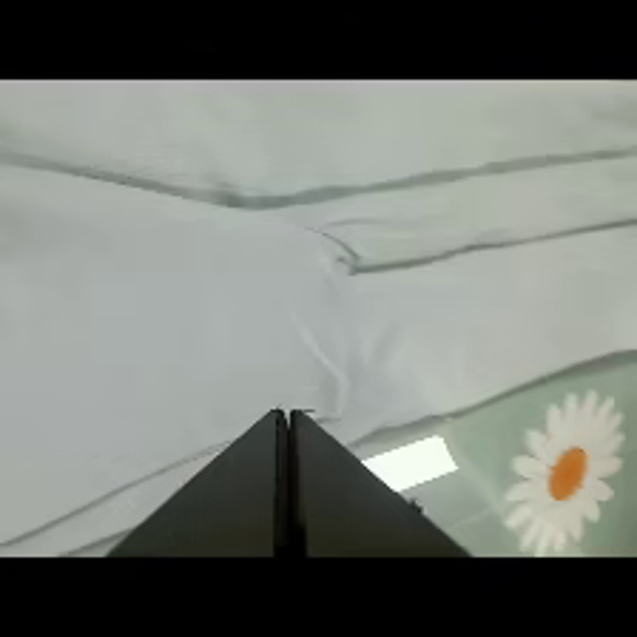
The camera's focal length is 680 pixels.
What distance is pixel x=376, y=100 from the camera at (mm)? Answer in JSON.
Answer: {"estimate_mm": 313}
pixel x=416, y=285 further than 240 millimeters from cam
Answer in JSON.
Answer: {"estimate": true}
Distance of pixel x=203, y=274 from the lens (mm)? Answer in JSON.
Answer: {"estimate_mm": 287}
